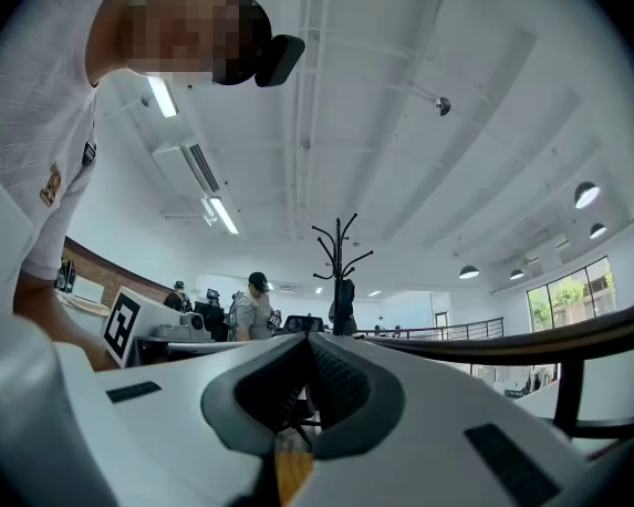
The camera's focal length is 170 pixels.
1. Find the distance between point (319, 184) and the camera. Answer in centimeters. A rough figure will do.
341cm
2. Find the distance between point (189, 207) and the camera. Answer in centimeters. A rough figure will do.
334cm
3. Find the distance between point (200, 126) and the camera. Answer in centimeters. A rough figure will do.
198cm
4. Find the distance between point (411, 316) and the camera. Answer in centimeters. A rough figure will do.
490cm
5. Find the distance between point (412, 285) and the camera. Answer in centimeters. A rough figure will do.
484cm
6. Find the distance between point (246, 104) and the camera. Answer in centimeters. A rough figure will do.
185cm
